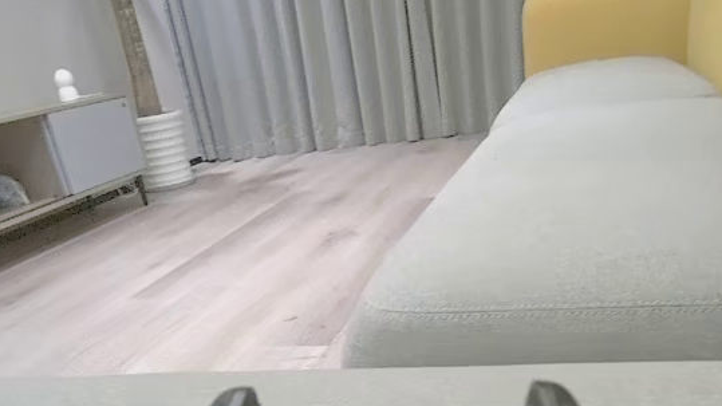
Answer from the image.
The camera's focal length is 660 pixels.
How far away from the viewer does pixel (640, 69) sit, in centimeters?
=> Depth: 209.8 cm.
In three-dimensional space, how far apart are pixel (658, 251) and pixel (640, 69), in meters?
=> Approximately 1.673 m.
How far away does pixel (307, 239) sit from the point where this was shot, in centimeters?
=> Maybe 213.4 cm.
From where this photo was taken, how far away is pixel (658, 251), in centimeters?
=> Roughly 59.0 cm from the viewpoint.
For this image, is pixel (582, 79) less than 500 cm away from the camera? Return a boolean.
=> True
